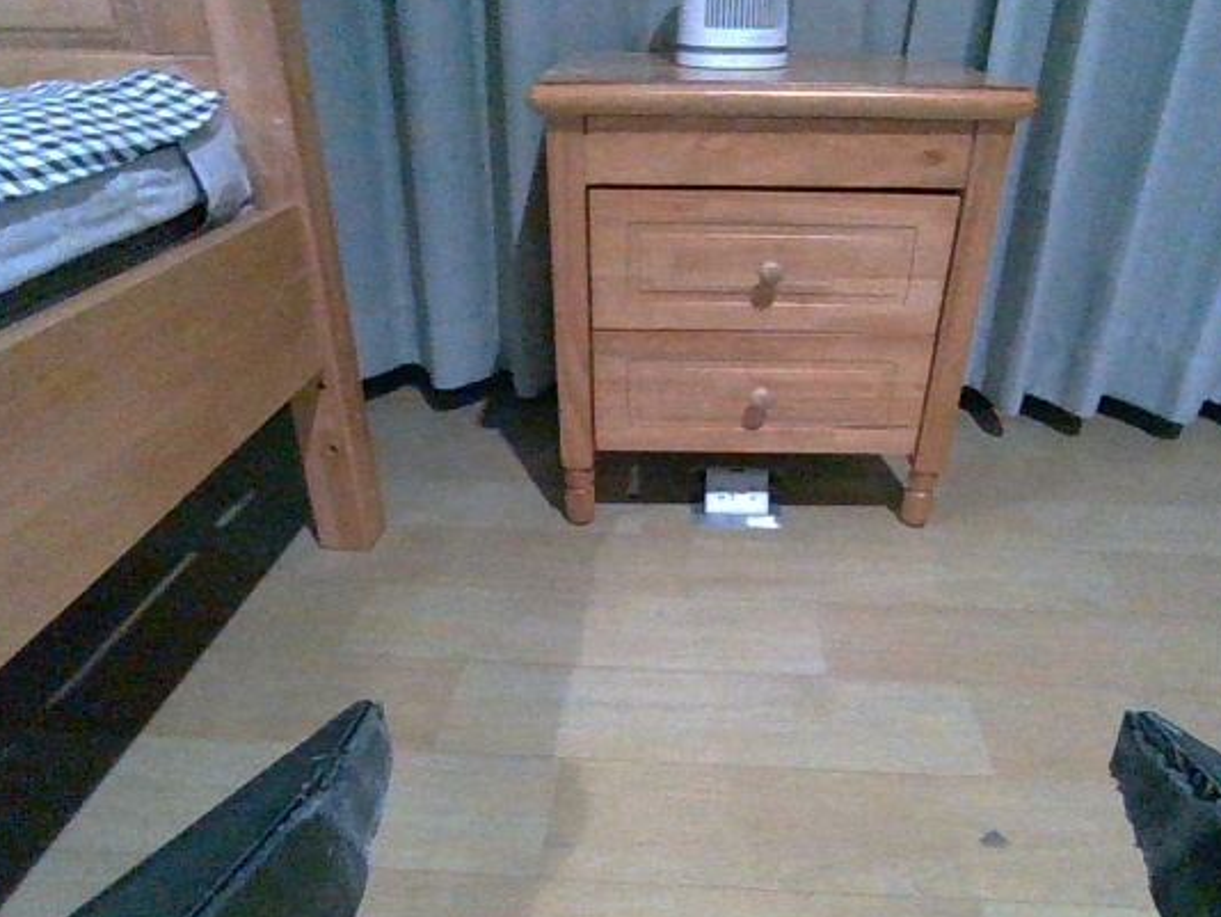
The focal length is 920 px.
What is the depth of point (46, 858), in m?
0.696
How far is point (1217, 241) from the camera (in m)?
1.169
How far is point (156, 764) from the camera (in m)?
0.786
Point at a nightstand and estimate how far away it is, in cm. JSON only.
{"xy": [771, 234], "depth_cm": 91.2}
